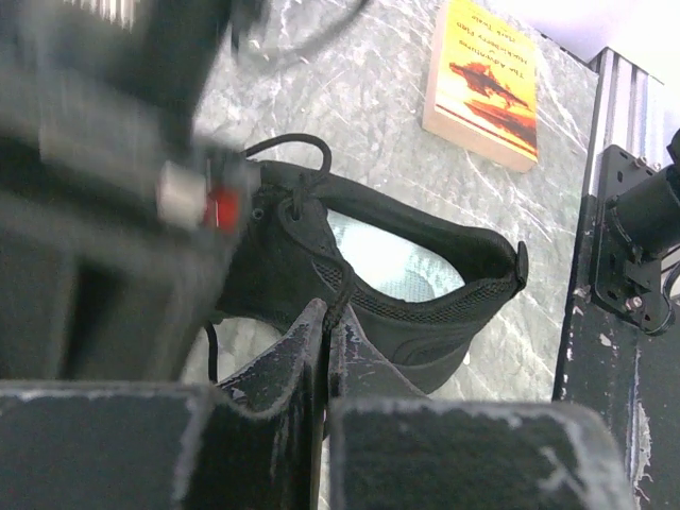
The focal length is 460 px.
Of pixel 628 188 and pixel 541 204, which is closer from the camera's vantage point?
pixel 541 204

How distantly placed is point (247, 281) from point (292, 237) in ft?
0.098

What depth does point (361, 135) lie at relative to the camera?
363mm

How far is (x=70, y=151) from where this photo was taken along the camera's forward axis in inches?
3.62

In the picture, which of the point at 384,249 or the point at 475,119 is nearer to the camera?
the point at 384,249

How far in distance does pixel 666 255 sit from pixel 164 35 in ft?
1.467

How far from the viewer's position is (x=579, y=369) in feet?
1.099

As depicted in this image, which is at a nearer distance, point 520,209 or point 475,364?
point 475,364

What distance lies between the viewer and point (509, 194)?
1.283ft

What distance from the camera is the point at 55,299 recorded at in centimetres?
9.8

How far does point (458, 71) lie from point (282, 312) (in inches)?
11.98

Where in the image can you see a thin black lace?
(337, 305)

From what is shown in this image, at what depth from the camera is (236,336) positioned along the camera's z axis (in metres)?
0.261

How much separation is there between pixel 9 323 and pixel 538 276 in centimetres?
34.8

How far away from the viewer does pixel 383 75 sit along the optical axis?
1.318ft

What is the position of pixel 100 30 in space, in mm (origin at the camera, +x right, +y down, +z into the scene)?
(-50, -47, 96)

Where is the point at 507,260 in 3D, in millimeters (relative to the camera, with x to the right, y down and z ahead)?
(75, 3, 204)

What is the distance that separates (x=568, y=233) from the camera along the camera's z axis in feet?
1.302
